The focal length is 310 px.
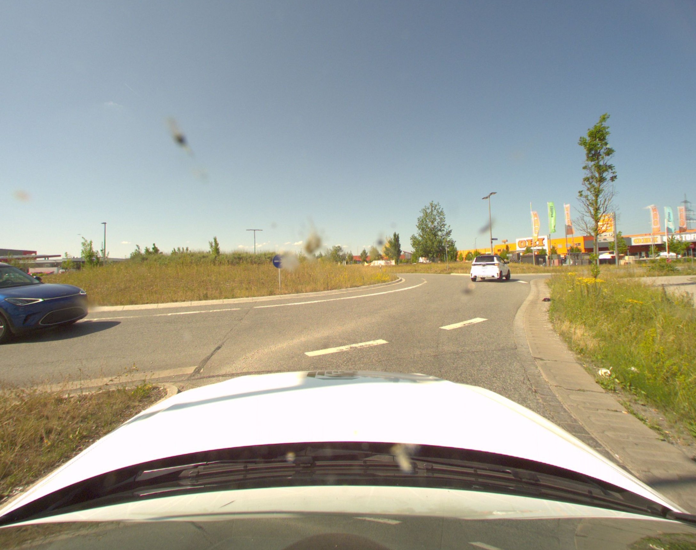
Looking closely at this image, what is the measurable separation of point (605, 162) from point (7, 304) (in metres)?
17.8

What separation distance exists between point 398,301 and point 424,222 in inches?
1779

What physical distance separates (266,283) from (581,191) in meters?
13.1

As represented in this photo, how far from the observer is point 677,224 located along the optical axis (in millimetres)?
53752

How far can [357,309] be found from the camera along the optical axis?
345 inches

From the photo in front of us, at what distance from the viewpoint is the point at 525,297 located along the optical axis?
34.6ft

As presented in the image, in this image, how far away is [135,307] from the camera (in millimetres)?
9485

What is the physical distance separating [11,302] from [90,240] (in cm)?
5151

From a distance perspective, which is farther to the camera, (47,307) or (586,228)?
(586,228)

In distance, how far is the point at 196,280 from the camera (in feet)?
43.1

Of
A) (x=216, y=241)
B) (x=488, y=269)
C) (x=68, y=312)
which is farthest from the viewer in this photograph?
(x=216, y=241)

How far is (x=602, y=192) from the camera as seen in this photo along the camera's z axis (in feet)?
39.0

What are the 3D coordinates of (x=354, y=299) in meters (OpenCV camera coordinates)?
(0.19, 0.81, 10.59)

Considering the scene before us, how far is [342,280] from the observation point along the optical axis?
15.0 meters

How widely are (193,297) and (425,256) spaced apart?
46149 millimetres

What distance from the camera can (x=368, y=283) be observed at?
15.0m

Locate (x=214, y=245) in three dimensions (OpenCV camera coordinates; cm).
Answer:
(-897, -195, 2007)

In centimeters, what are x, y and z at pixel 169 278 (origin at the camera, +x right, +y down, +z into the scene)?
(-810, 16, 1352)

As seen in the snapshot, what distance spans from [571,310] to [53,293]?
1153 cm

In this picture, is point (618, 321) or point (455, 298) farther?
point (455, 298)

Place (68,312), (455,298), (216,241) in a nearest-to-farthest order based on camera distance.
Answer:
(68,312)
(455,298)
(216,241)

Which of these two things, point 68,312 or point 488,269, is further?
point 488,269

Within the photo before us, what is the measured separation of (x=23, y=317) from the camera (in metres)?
5.94
